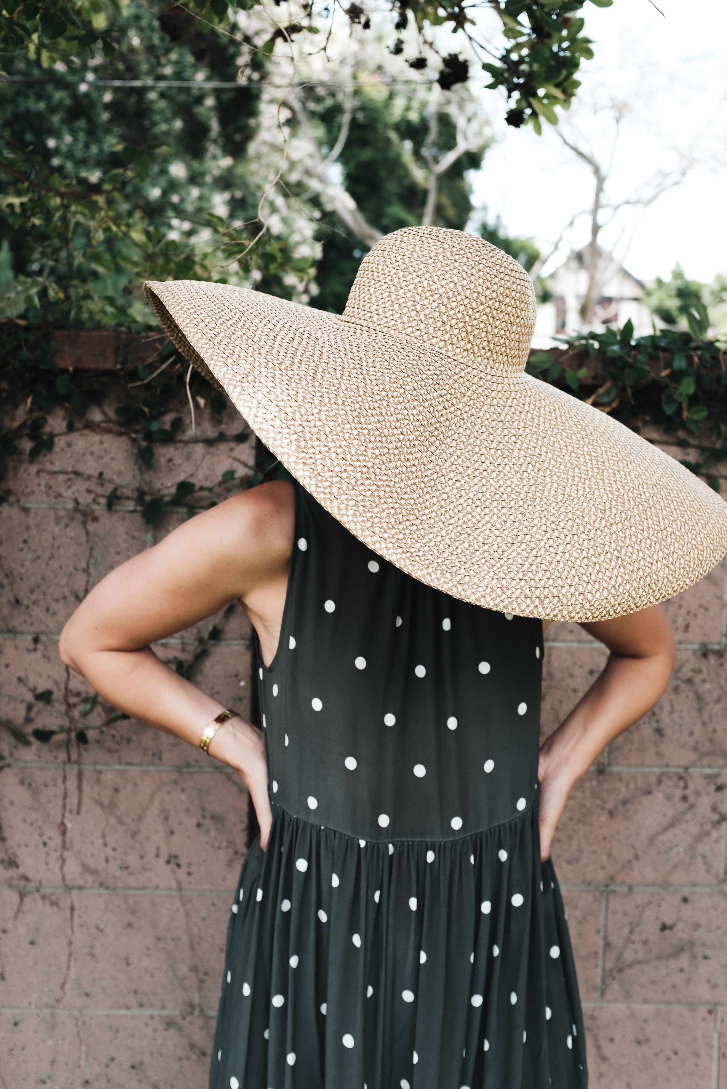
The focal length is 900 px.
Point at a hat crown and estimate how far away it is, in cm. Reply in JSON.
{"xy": [447, 296], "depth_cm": 86.7}
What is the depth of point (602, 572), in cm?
78.2
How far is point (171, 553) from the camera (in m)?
0.89
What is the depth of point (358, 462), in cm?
74.7
